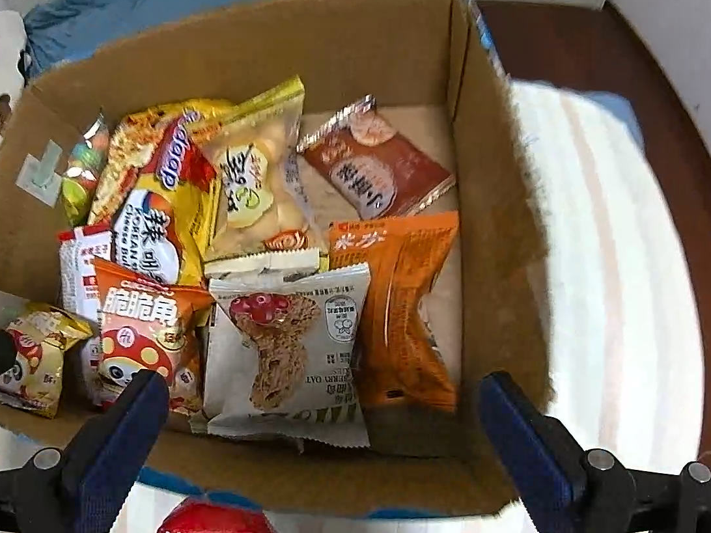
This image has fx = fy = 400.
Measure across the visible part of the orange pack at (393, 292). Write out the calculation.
True span ≈ 10.7 cm
Endpoints: (393, 216), (395, 406)
Span in pixels = sqrt((395 - 393)^2 + (406 - 216)^2) = 190 px
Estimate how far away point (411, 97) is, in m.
0.265
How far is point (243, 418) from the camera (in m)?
0.179
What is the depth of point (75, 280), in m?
0.250
